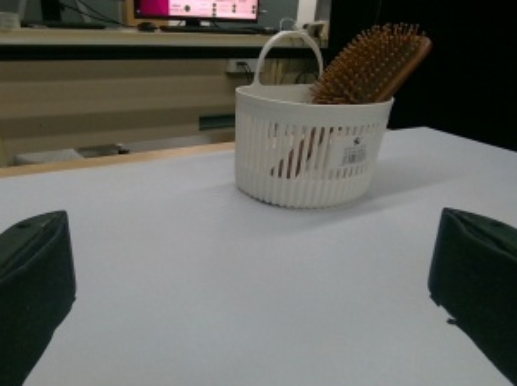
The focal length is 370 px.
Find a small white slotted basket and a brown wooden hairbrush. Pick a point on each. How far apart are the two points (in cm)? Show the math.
Small white slotted basket: at (311, 156), depth: about 33.0 cm
Brown wooden hairbrush: at (370, 64), depth: about 37.9 cm
Gap in the image plane: about 12.5 cm
Depth gap = 37.9 - 33.0 = 4.9 cm
Straight-line distance = sqrt(gap in the image plane^2 + depth gap^2) = sqrt(12.5^2 + 4.9^2) = 13.4 cm
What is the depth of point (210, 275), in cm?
26.2
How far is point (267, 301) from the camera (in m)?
0.24
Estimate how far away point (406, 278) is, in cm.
26.3
